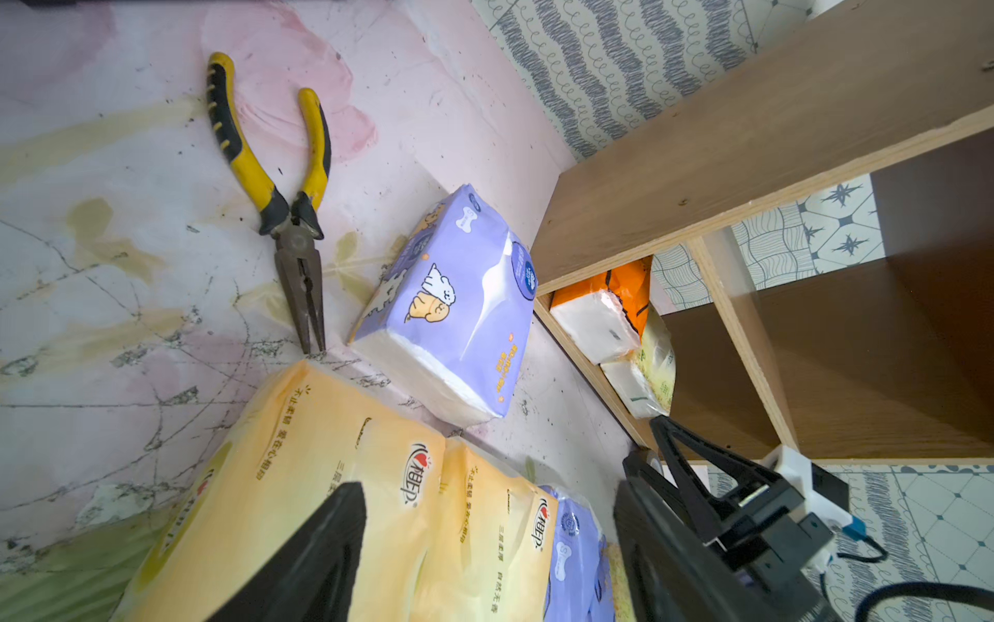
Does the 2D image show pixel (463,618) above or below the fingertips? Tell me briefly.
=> In the 2D image, pixel (463,618) is below the fingertips.
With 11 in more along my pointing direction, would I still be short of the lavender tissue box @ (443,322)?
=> No
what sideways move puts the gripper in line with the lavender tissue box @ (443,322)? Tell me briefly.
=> Approximately 1.1 in left.
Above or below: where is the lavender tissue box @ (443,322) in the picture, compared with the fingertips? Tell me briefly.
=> The lavender tissue box @ (443,322) appears above the fingertips in the picture.
